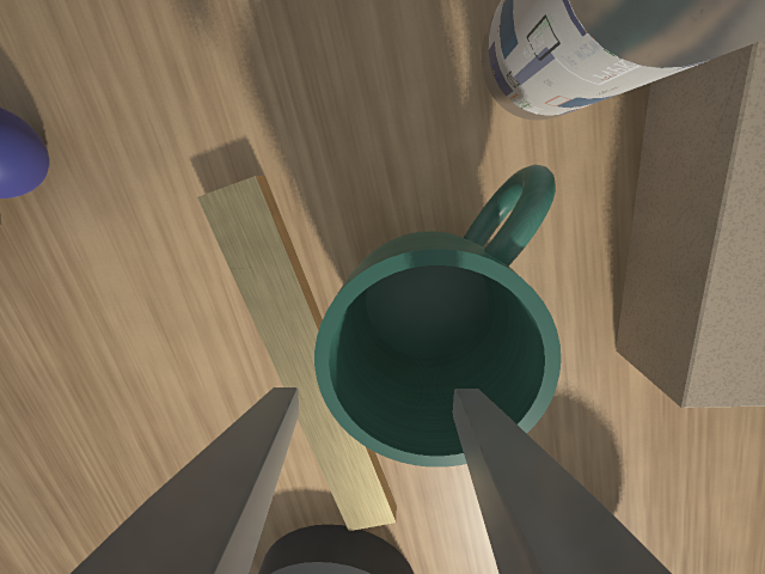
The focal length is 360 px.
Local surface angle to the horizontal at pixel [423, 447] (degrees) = 90
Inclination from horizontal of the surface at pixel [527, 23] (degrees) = 90
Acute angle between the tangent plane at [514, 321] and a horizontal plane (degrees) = 87
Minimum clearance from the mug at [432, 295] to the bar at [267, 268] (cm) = 1.9
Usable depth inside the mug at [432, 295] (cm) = 6.5
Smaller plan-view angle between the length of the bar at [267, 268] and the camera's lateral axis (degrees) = 72
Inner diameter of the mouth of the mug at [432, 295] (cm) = 7.0
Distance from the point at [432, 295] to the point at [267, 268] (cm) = 8.1
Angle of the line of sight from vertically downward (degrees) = 18
